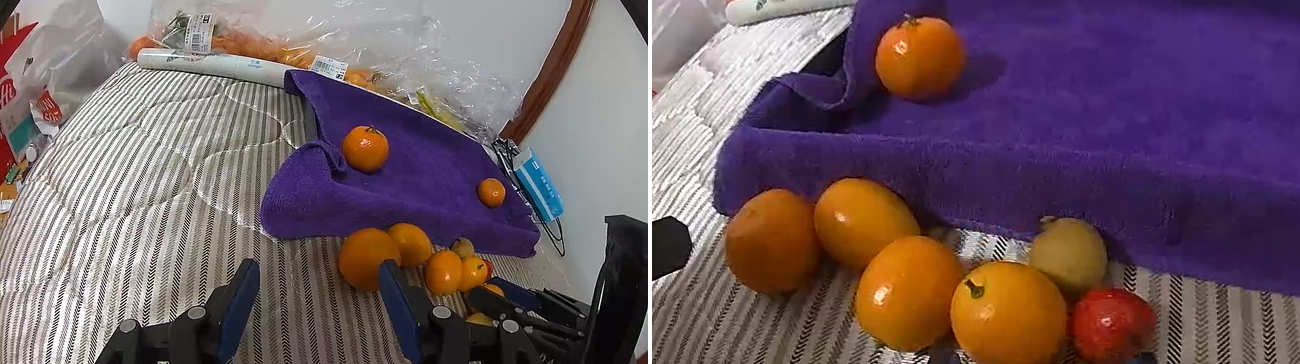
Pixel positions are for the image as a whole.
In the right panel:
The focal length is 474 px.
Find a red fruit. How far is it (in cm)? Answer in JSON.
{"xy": [1112, 328], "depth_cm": 12.5}
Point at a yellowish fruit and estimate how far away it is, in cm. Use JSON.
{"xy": [1069, 256], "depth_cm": 14.1}
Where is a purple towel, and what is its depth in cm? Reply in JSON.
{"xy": [1150, 120], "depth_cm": 20.0}
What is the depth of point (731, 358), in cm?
14.9
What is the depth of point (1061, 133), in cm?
19.9
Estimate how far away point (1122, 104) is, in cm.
20.9
